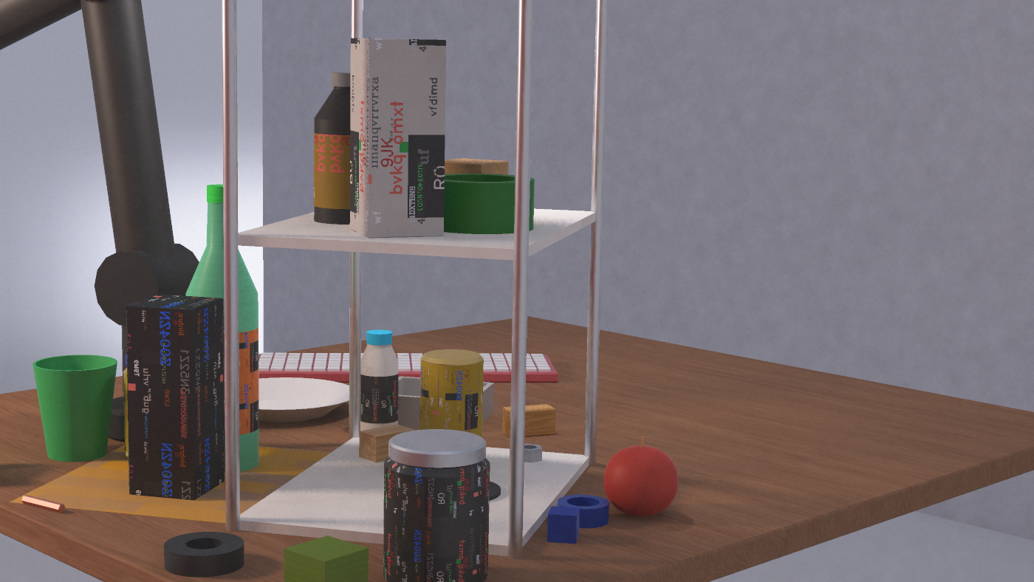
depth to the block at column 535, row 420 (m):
1.91
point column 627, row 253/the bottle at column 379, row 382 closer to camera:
bottle at column 379, row 382
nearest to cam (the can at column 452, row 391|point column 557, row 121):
can at column 452, row 391
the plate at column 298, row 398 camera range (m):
2.07
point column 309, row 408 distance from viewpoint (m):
1.94
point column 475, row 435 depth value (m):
1.40
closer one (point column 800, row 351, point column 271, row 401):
point column 271, row 401
